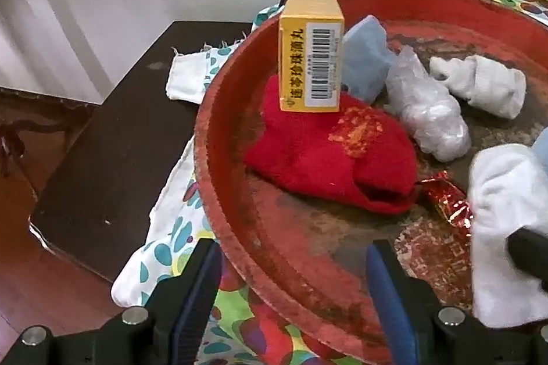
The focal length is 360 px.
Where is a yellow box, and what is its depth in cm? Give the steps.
Position in the image: (310, 21)
Edges: (279, 52), (340, 52)
Size in pixels = 340 - 279 = 61 px
Real size ≈ 2.9 cm
Distance from the camera = focal length × real size / size in pixels = 360 × 2.9 / 61 = 17.1 cm
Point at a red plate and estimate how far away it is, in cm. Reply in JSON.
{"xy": [300, 251], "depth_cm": 20.1}
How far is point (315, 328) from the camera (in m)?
0.14
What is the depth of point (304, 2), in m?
0.19
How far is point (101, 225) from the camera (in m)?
0.40
